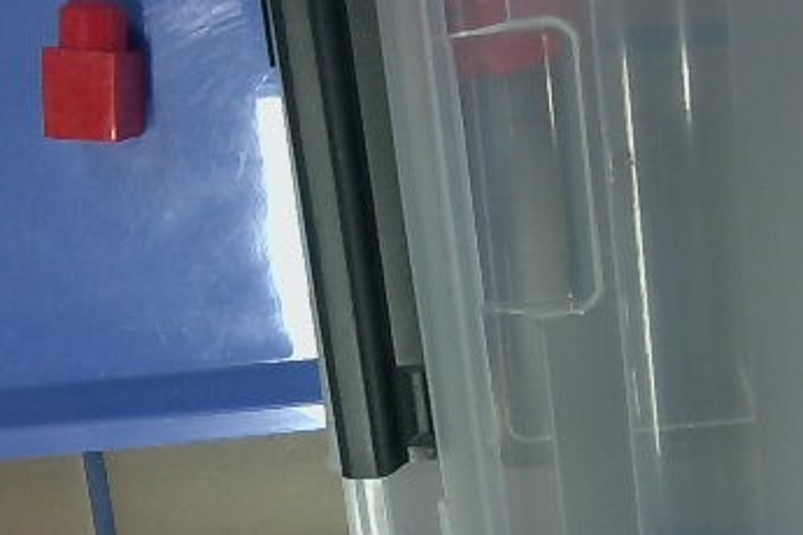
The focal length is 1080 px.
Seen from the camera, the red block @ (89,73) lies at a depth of 44cm.
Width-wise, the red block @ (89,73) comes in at 4cm.
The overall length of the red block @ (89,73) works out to 6cm.
